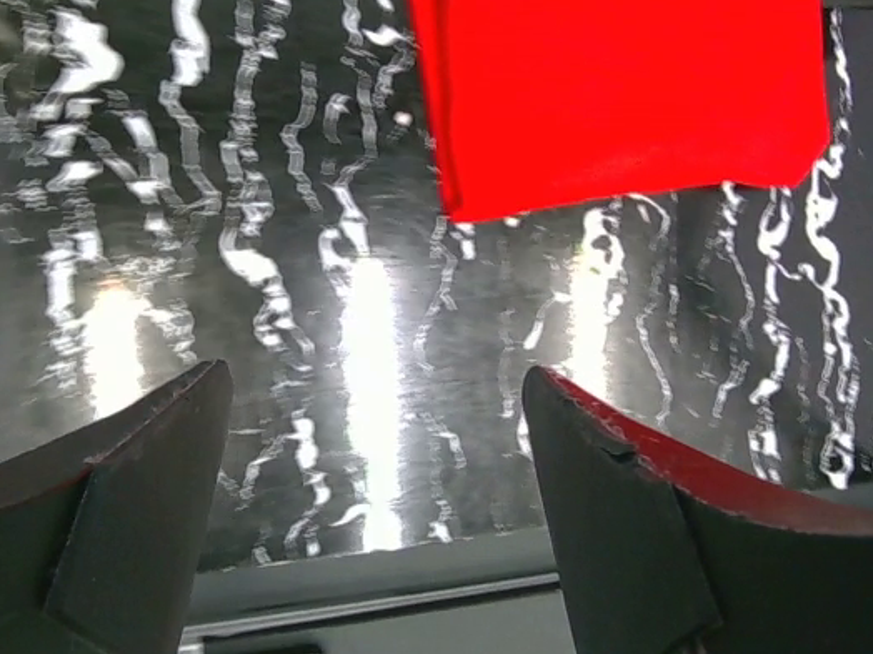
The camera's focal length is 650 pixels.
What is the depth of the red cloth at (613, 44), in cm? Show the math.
Real size ≈ 24.6 cm
Edge pixels: (421, 57), (821, 32)
Size in the image = √((821 - 421)² + (57 - 32)²) = 401 px
Distance from the camera = focal length · real size / size in the image = 650 · 24.6 / 401 = 39.9 cm
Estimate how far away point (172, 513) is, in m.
0.110
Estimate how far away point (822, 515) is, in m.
0.066
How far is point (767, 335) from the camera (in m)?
0.442
